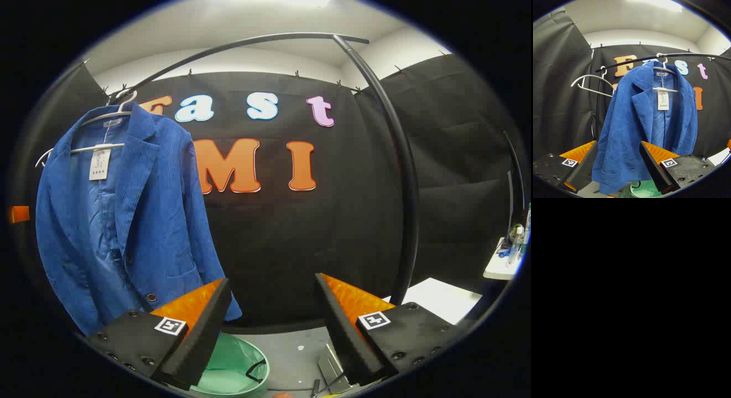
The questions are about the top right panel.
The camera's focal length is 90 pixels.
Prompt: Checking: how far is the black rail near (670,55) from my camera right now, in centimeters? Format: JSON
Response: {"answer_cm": 31.0}

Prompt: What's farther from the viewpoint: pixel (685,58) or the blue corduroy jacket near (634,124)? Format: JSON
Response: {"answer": "pixel (685,58)"}

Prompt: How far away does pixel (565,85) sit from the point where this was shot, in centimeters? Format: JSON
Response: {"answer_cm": 53.5}

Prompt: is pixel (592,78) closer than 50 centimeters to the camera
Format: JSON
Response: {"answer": false}

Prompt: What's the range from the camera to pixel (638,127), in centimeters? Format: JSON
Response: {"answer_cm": 24.2}

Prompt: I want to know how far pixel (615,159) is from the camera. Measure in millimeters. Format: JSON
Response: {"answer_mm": 202}

